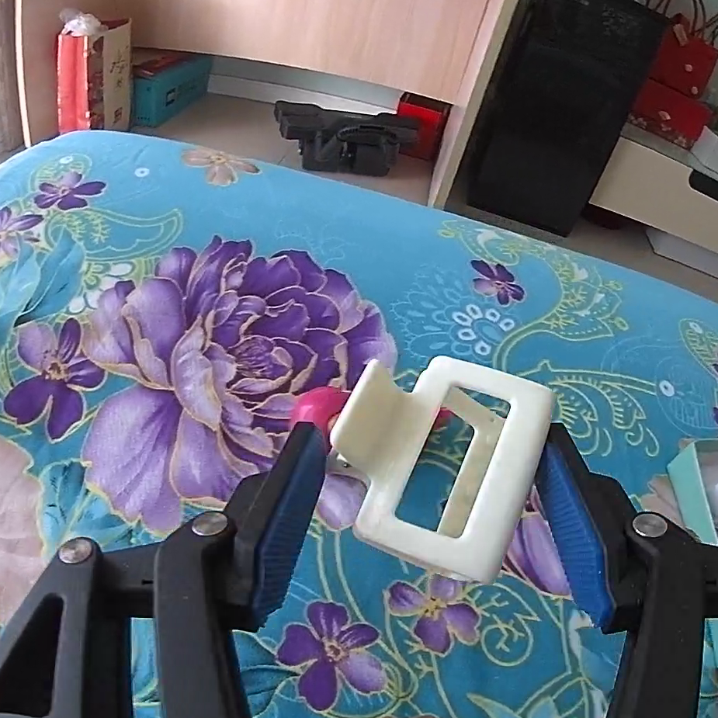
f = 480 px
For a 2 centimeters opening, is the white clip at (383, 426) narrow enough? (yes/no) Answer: no
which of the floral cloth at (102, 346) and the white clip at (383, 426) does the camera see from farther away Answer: floral cloth
